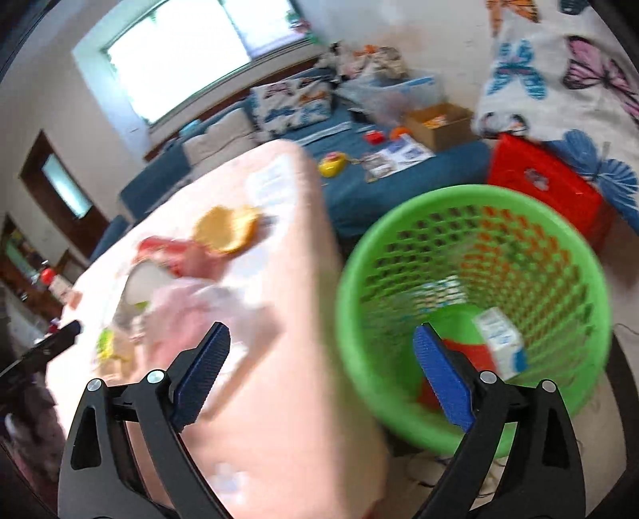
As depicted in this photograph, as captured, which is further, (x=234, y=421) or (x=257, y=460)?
(x=234, y=421)

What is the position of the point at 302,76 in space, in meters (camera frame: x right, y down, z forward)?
(-0.146, -1.391, 1.520)

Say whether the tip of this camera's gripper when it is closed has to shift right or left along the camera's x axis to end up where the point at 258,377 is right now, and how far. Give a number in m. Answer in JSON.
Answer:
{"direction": "left", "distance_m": 0.055}

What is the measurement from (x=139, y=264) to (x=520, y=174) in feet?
2.067

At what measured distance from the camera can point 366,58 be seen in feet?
3.580

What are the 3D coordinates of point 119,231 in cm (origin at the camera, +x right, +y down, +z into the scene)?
(-186.9, -24.2, 169.1)

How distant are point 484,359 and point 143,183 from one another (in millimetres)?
2473

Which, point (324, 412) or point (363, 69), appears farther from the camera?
point (363, 69)

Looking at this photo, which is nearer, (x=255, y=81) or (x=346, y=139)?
(x=346, y=139)

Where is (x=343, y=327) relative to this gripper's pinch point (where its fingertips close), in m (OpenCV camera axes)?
(0.017, 0.020, 0.065)

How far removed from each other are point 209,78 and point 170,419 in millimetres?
2930

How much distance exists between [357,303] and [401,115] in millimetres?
990

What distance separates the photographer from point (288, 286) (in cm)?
24.4

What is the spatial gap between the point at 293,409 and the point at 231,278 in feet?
0.575

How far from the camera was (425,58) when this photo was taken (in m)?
0.772

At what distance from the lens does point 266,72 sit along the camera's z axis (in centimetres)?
192.8

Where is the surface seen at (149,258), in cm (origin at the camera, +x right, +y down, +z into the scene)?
(-22.6, 0.1, 26.7)

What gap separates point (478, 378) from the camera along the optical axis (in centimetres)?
6.4

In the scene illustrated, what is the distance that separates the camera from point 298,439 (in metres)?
0.143

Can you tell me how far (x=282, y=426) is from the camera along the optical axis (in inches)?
6.05

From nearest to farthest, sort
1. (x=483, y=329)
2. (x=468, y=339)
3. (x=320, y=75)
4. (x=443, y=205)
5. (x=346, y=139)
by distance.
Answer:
(x=443, y=205) < (x=483, y=329) < (x=468, y=339) < (x=346, y=139) < (x=320, y=75)

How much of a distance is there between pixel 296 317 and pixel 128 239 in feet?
2.389

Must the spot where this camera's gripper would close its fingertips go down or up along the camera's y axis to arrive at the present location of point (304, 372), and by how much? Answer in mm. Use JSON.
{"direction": "down", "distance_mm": 54}

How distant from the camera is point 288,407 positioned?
0.164 metres

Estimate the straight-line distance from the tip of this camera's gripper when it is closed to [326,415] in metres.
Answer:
0.082

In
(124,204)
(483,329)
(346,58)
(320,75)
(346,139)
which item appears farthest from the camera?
(124,204)

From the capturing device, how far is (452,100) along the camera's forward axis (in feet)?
2.627
